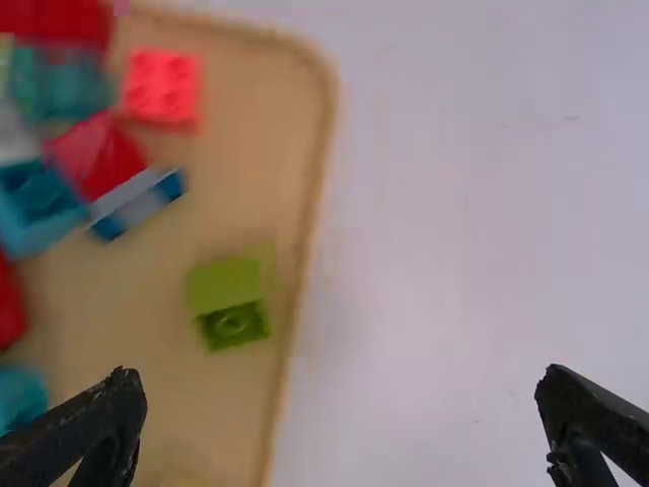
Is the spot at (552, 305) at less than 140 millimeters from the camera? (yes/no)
no
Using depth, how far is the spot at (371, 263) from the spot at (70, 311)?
155 millimeters
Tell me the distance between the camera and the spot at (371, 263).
215 millimeters
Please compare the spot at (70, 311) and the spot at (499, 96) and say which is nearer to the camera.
the spot at (70, 311)
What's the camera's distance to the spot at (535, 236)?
226 millimeters
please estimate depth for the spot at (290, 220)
211 millimeters
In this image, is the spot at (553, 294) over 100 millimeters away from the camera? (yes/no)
yes
